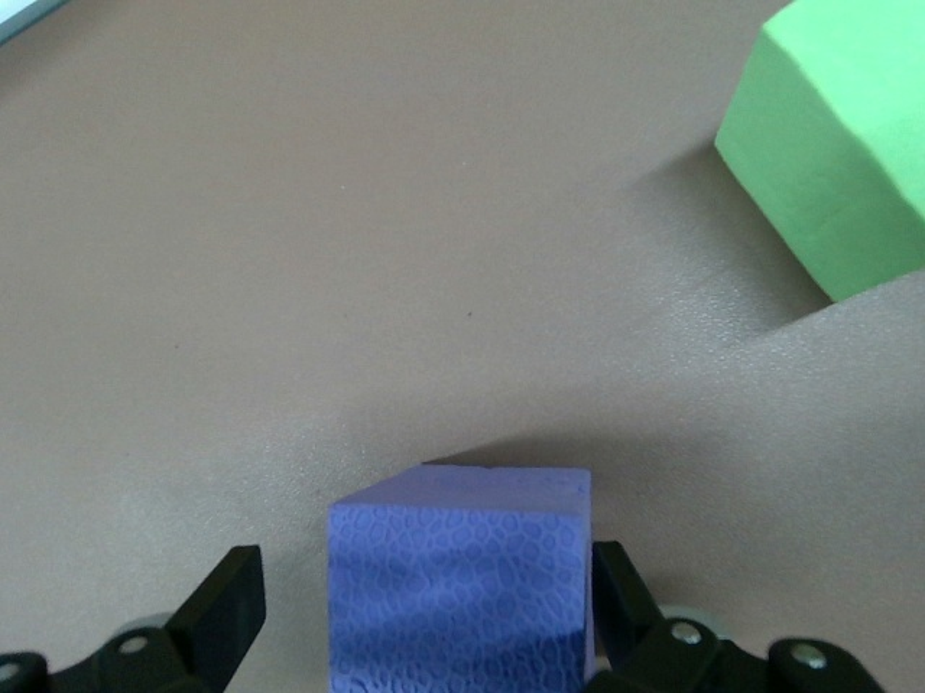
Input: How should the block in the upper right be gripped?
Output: Gently, by two opposite sides.
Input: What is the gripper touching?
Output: Its right finger appears to be touching the side of the bluish-purple block, while the left finger is clear of it.
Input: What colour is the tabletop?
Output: The tabletop is a greyish beige.
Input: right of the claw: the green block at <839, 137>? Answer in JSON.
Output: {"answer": true}
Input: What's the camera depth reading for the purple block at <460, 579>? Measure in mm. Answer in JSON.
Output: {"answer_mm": 117}
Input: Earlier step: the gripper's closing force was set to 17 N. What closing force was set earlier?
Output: The closing force was set to 17 N.
